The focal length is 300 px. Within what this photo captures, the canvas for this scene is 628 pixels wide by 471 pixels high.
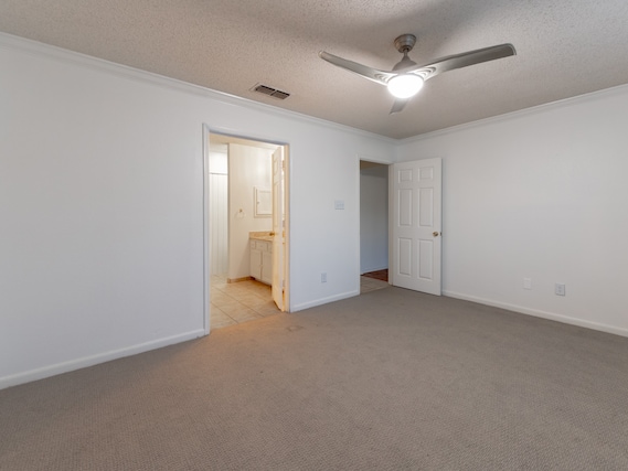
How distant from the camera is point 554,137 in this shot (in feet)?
10.4

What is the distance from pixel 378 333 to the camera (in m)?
2.94

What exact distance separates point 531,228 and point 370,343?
2.42 metres

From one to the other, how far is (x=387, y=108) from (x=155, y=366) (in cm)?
339

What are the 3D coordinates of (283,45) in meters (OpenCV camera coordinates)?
(-0.22, -1.37, 2.15)

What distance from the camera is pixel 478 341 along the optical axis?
2709mm

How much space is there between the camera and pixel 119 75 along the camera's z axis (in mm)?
2499

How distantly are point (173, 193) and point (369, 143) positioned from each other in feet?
9.40

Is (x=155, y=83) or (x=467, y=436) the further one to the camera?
(x=155, y=83)

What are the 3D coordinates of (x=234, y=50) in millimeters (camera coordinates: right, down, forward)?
(-581, -1375, 2225)

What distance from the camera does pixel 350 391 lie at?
2.00 meters

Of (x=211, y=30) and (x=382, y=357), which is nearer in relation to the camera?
(x=211, y=30)

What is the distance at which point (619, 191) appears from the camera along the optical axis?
2.77 metres

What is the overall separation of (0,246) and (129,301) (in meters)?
0.89

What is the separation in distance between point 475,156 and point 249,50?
124 inches

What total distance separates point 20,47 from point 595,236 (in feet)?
17.0

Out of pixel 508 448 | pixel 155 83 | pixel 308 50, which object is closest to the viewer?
pixel 508 448

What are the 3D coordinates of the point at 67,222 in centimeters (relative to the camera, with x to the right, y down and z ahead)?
(-185, -10, 233)

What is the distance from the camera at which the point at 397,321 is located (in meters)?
3.26

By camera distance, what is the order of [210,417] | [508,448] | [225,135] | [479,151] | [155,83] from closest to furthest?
1. [508,448]
2. [210,417]
3. [155,83]
4. [225,135]
5. [479,151]

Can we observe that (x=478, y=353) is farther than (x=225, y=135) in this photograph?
No

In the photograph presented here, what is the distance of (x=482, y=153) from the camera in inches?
150

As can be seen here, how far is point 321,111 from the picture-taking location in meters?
3.50
